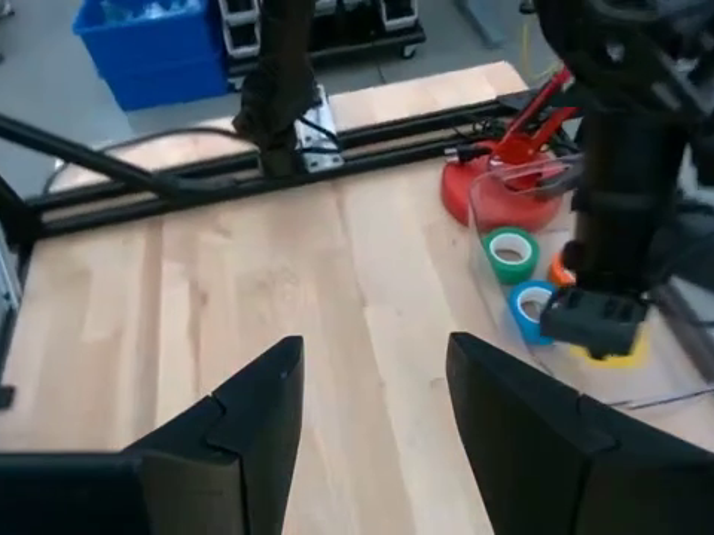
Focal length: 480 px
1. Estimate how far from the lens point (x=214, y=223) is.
Point (x=214, y=223) lies at roughly 63.9 centimeters from the camera.
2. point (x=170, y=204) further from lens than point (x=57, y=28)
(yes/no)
no
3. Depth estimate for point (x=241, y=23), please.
From the lens, point (x=241, y=23) is about 210.1 centimeters away.
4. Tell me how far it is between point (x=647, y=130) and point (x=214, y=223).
From point (x=647, y=130) to point (x=214, y=223) it is 50.4 centimeters.
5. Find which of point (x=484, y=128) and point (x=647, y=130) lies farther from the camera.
Between point (x=484, y=128) and point (x=647, y=130), the greater distance from the camera belongs to point (x=484, y=128).
